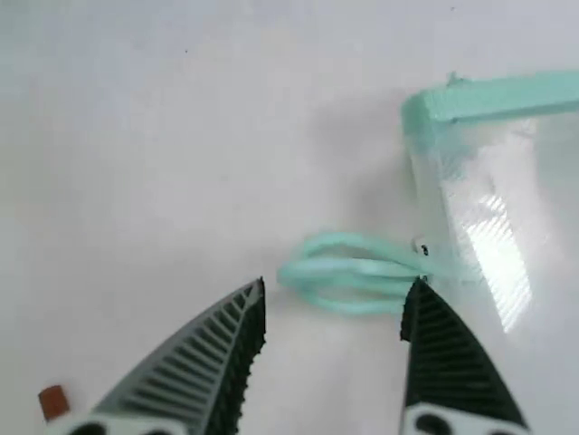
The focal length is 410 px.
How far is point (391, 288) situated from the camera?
0.546 ft

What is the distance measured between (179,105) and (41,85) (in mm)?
71

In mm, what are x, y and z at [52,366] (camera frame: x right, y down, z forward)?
(-112, 69, 193)

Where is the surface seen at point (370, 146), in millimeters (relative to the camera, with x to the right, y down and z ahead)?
(33, -30, 171)

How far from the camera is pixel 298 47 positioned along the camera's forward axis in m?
0.176

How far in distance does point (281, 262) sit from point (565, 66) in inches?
5.40

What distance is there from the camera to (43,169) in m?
0.195

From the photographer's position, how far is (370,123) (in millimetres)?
171

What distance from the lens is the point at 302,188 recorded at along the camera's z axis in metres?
0.175

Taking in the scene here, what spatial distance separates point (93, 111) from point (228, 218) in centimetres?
8.2

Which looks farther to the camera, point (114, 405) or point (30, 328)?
point (30, 328)

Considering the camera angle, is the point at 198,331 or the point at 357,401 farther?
the point at 357,401

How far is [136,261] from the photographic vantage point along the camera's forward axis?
0.610ft

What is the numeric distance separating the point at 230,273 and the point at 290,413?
0.065m

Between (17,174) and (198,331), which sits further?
(17,174)

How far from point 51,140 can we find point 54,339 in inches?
3.68

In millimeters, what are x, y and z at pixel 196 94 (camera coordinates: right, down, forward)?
(-42, -56, 183)

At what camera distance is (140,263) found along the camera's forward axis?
7.31 inches

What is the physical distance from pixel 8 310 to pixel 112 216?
0.070m

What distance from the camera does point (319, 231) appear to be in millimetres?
174

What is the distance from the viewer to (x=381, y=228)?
171 mm
